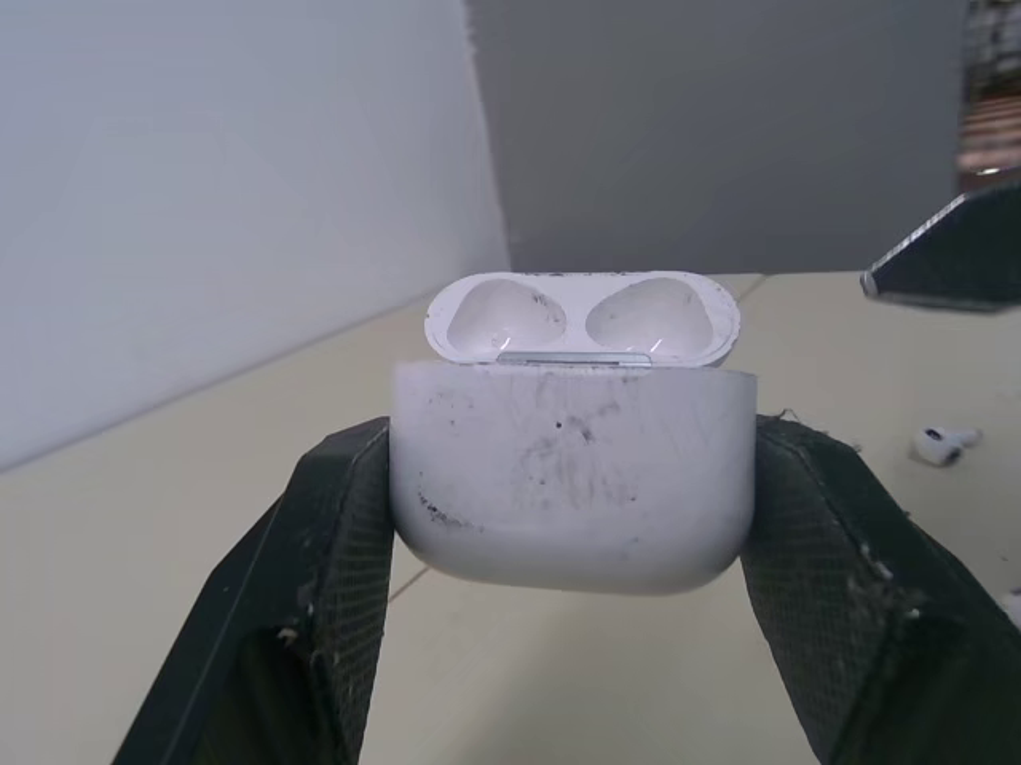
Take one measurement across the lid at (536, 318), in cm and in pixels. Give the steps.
Actual span ≈ 4.5 cm
Edges: (426, 318), (739, 318)
Apparent span = 739 - 426 = 313 px
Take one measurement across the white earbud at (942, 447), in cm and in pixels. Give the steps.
Actual span ≈ 2.6 cm
Edges: (913, 447), (970, 447)
Apparent span = 970 - 913 = 57 px
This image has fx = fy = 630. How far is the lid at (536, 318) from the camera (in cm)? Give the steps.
Distance from the camera = focal length * actual span / apparent span = 630 * 4.5 / 313 = 9.1 cm
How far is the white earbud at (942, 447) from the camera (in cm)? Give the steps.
Distance from the camera = focal length * actual span / apparent span = 630 * 2.6 / 57 = 28.7 cm
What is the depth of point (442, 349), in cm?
8.9
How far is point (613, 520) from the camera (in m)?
0.075
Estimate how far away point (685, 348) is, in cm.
9.3
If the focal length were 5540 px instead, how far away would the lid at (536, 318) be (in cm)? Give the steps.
Distance from the camera = focal length * actual span / apparent span = 5540 * 4.5 / 313 = 79.6 cm
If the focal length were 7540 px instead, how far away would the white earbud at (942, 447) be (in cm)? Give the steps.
Distance from the camera = focal length * actual span / apparent span = 7540 * 2.6 / 57 = 343.9 cm
